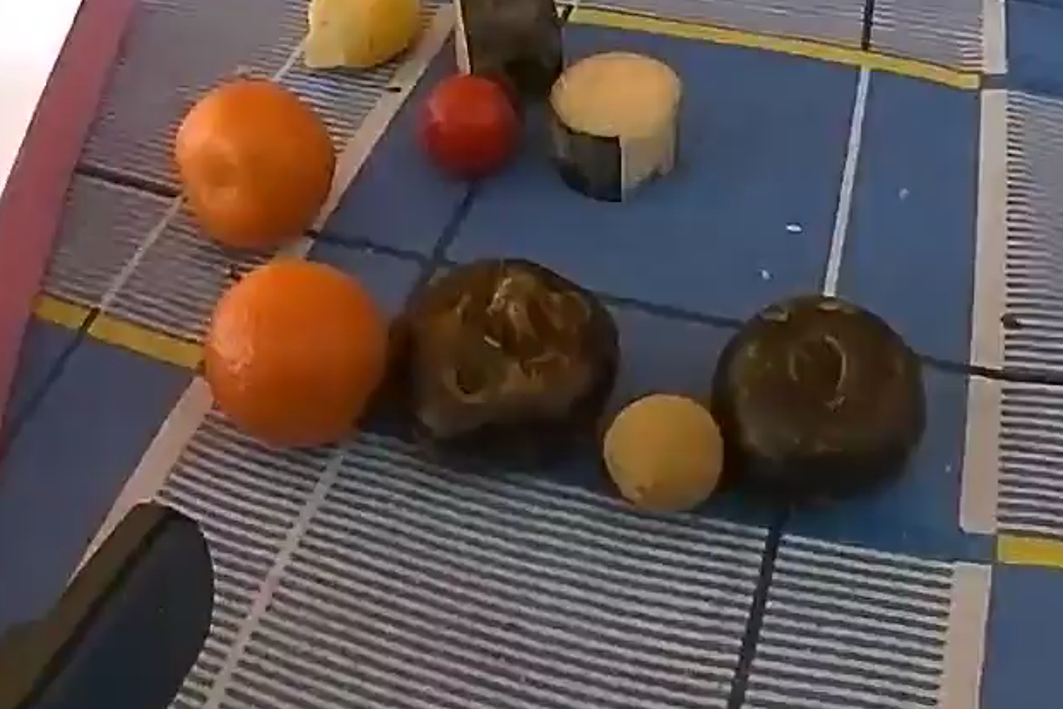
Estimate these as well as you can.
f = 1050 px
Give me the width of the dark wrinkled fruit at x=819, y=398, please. 4.2 centimeters
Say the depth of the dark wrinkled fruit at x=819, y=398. About 20.5 centimeters from the camera.
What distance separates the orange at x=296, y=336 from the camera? About 20.2 centimeters from the camera.
